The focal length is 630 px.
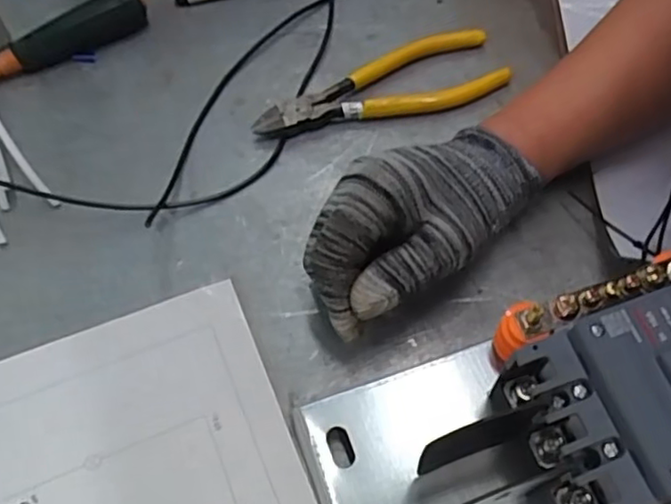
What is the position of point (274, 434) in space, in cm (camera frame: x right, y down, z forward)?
(-2.9, 8.9, 30.5)

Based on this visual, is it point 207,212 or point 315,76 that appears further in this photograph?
point 315,76

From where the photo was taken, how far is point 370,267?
0.965ft

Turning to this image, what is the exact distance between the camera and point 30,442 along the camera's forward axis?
1.020 feet

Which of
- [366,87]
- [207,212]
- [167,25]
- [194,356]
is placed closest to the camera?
[194,356]

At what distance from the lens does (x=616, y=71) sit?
1.082 ft

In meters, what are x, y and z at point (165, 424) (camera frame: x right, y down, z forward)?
(-0.081, 0.084, 0.310)

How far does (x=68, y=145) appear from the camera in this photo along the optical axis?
0.40 metres

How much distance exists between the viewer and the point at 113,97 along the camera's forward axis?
1.394 feet

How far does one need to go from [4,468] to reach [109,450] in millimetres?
47

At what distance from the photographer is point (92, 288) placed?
355mm

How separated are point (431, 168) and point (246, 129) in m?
0.15

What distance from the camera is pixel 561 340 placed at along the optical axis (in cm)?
24.7

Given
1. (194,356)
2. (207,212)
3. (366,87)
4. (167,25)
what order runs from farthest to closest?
1. (167,25)
2. (366,87)
3. (207,212)
4. (194,356)

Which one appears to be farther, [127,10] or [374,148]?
[127,10]

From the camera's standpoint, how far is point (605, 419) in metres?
0.23

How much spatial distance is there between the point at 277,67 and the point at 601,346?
0.941 feet

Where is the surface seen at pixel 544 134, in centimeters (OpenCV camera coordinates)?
(10.9, -6.0, 32.4)

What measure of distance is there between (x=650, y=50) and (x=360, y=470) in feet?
0.86

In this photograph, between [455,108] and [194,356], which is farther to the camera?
[455,108]

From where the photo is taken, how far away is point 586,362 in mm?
242

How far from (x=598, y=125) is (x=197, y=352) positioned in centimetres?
24.3

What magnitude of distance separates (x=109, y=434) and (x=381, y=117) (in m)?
0.24
